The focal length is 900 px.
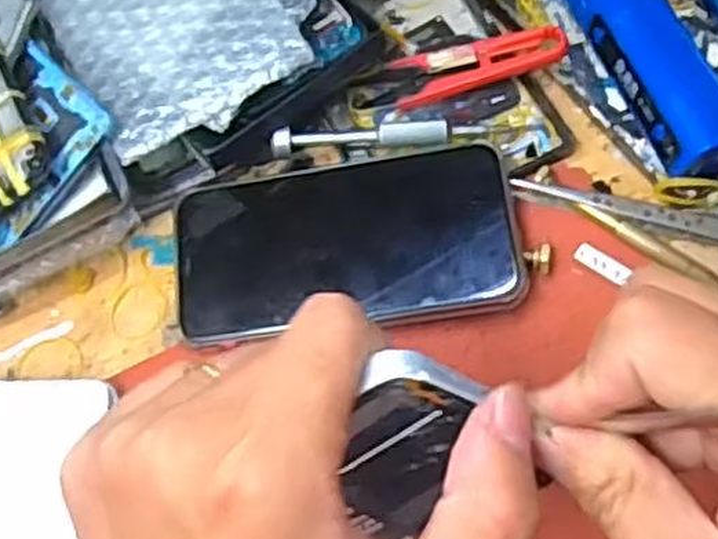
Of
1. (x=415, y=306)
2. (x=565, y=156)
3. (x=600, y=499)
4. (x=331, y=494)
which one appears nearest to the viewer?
(x=331, y=494)

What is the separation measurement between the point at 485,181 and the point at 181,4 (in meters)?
0.154

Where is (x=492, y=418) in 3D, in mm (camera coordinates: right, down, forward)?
(33, 36, 223)

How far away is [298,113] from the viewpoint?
1.323 ft

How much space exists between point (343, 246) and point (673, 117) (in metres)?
0.151

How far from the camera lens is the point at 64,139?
1.221 ft

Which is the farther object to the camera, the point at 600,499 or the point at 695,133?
the point at 695,133

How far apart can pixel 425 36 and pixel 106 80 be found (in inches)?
6.21

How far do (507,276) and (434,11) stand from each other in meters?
0.155

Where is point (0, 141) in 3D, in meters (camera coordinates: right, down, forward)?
(-0.145, -0.052, 0.360)

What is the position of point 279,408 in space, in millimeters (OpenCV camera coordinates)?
(-18, 32, 207)

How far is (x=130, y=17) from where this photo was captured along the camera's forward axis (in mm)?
391

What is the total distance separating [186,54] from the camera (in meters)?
0.381

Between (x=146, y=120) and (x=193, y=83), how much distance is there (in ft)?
0.082

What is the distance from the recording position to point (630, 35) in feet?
1.306

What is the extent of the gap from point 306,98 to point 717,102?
0.584ft

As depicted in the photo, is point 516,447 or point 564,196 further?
point 564,196

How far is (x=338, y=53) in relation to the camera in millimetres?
402

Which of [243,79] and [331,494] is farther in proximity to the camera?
[243,79]

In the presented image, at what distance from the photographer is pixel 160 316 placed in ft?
1.334

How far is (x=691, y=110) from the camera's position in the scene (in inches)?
14.98

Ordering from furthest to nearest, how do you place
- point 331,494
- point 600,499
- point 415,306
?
point 415,306, point 600,499, point 331,494

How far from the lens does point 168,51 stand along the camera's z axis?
383mm
